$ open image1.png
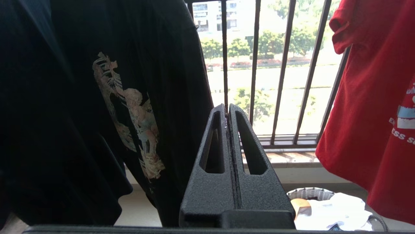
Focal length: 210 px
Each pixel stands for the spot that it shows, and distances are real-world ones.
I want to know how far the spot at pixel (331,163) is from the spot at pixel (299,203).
Just about 305 mm.

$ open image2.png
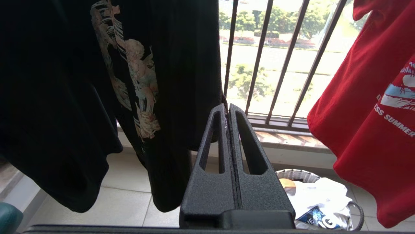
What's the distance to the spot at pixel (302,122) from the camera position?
It's about 1055 mm away.

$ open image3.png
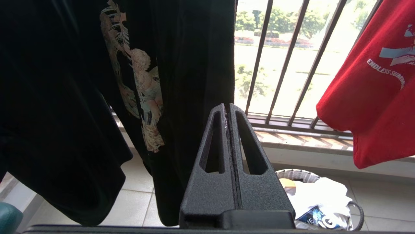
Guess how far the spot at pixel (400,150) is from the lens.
Roughly 464 mm.

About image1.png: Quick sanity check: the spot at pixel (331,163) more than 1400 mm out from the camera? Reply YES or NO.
NO

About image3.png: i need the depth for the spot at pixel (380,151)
I'd say 496 mm.

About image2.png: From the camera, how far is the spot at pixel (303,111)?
Somewhere near 1057 mm.

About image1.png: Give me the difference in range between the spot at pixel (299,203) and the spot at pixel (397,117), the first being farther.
by 382 mm

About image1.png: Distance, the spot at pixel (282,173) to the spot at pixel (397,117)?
It comes to 613 mm.

